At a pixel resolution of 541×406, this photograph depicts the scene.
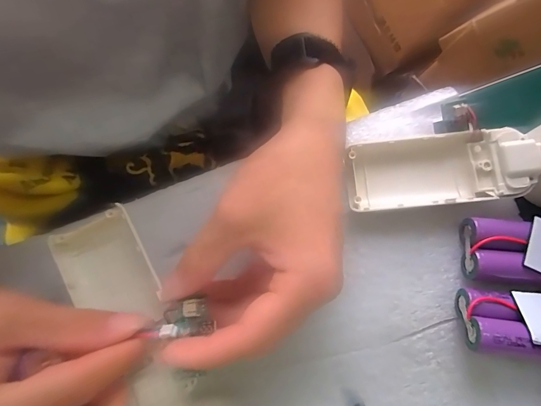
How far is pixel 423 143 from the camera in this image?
0.223 m

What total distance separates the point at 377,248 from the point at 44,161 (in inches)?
11.63

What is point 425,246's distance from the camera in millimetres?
213

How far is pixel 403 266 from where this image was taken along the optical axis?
0.211 meters

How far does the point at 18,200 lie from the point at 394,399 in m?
0.325

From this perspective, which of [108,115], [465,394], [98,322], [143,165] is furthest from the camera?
[143,165]

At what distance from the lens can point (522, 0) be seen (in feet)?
1.428

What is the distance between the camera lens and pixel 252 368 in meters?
0.208

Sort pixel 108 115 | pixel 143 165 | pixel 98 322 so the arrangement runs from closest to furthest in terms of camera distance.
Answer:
pixel 98 322, pixel 108 115, pixel 143 165

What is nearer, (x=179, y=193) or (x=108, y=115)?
(x=179, y=193)

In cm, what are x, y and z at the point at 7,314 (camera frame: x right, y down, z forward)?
(-11.0, 4.7, 16.0)

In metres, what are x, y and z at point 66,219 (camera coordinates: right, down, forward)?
(-0.177, 0.014, 0.328)

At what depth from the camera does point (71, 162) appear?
0.334m

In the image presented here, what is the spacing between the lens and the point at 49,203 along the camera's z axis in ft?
1.070

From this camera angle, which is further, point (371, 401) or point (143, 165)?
point (143, 165)

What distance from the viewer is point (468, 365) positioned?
0.646 feet

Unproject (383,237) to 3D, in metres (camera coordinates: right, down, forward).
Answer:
(0.070, 0.021, 0.215)

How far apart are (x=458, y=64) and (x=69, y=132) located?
0.553 meters

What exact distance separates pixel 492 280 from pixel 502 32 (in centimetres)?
44.5

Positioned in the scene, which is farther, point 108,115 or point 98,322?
point 108,115

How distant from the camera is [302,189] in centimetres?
16.9

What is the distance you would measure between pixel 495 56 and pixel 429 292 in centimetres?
45.5

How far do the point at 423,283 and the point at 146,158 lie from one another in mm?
258
